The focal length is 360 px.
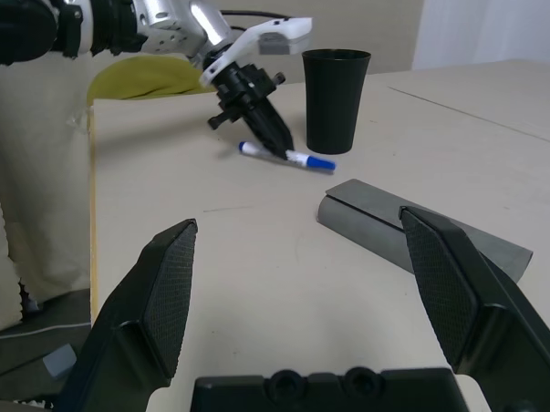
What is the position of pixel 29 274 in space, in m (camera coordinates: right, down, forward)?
(-0.796, 0.224, 1.144)

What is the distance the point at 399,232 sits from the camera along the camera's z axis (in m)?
0.251

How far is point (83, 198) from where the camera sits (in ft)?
3.630

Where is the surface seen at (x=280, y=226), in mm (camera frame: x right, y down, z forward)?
(5, 17, 305)

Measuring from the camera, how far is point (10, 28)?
0.274 metres

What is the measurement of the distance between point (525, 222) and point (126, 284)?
1.110 feet

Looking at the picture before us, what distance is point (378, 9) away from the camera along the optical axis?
1.210 m

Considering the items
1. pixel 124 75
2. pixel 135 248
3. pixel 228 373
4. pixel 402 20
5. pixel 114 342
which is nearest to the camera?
pixel 114 342

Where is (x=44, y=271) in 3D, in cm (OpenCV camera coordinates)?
(-76.0, 21.5, 116.3)

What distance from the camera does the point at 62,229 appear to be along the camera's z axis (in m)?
1.124

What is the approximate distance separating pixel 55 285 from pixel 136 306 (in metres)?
1.357

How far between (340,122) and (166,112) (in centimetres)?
28.7

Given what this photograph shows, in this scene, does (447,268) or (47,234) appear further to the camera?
(47,234)

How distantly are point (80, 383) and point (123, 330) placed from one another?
1.3 cm

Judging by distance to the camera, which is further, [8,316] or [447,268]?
[8,316]

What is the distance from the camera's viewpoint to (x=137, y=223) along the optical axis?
29.9 cm

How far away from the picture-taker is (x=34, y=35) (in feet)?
0.940

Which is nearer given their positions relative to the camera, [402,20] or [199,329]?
[199,329]

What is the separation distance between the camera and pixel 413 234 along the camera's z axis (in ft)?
0.378

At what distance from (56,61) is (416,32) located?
1.192m

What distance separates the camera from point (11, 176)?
0.984 metres

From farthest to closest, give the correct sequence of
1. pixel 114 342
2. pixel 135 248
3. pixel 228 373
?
1. pixel 135 248
2. pixel 228 373
3. pixel 114 342

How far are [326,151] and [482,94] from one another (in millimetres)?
446
